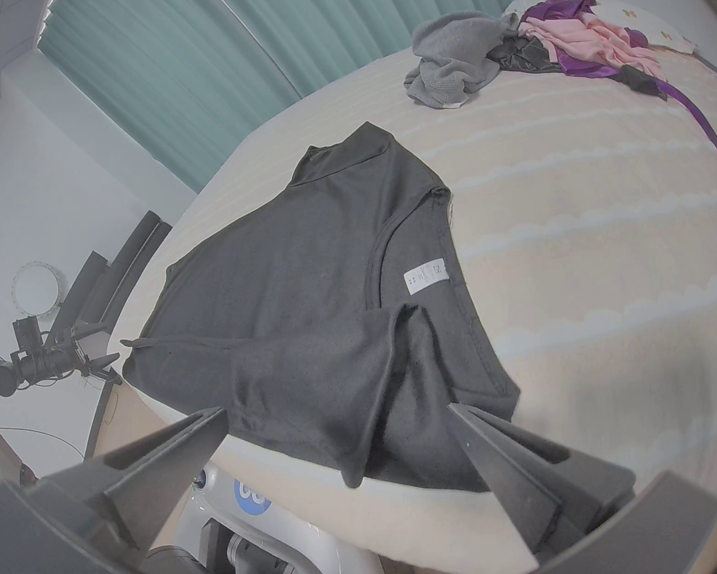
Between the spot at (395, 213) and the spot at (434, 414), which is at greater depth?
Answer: the spot at (395, 213)
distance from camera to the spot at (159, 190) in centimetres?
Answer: 185.3 cm
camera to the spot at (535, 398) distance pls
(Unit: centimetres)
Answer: 10.6 cm
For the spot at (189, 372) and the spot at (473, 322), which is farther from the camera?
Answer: the spot at (189, 372)
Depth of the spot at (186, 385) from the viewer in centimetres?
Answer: 23.0 cm
